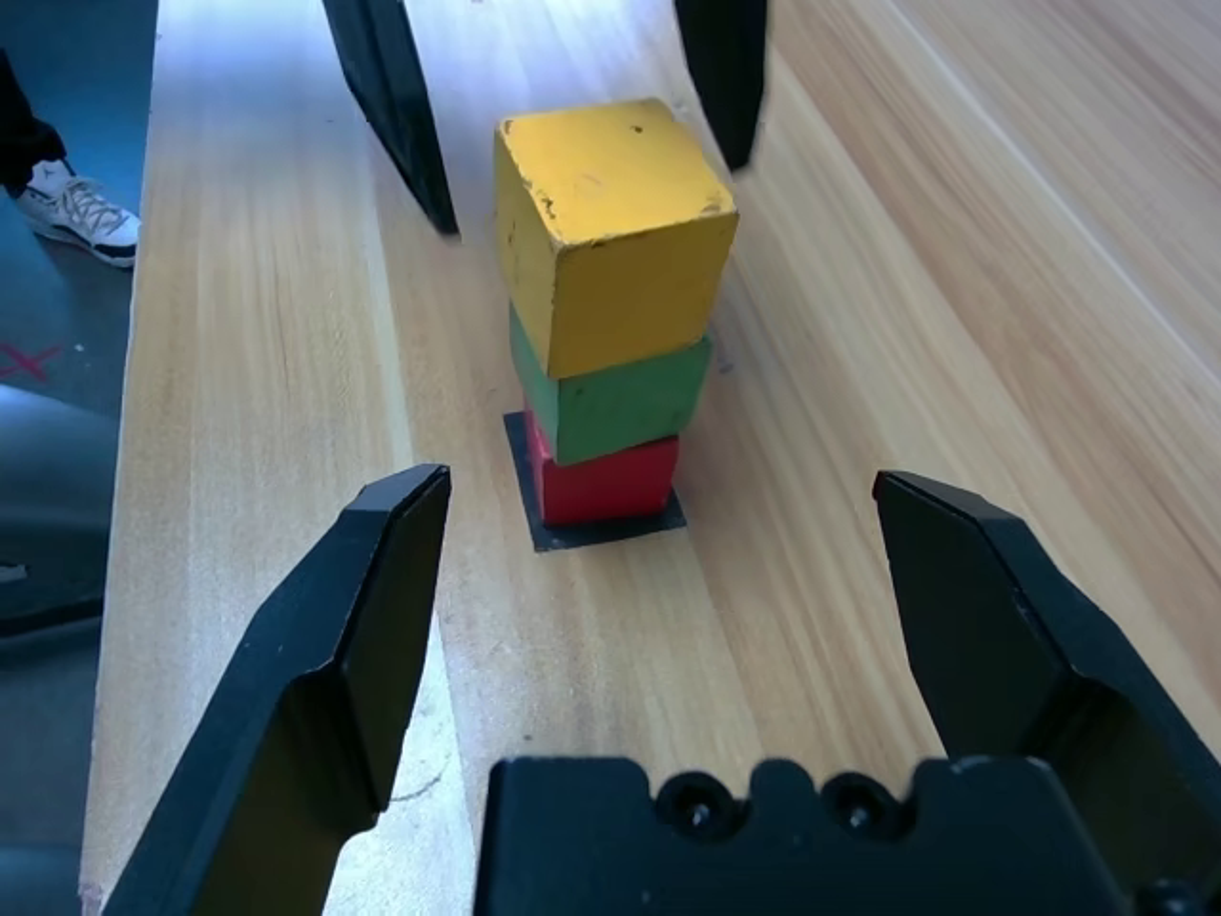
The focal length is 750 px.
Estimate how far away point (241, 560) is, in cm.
22.3
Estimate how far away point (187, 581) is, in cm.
21.8
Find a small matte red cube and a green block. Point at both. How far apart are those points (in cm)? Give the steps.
Small matte red cube: pixel (624, 485), depth ≈ 22.4 cm
Green block: pixel (603, 411), depth ≈ 18.7 cm
Offset in the image plane ≈ 2.1 cm
Depth offset = 22.4 - 18.7 = 3.7 cm
Distance = √(offset in the image plane² + depth offset²) = √(2.1² + 3.7²) = 4.3 cm
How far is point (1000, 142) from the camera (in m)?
0.364
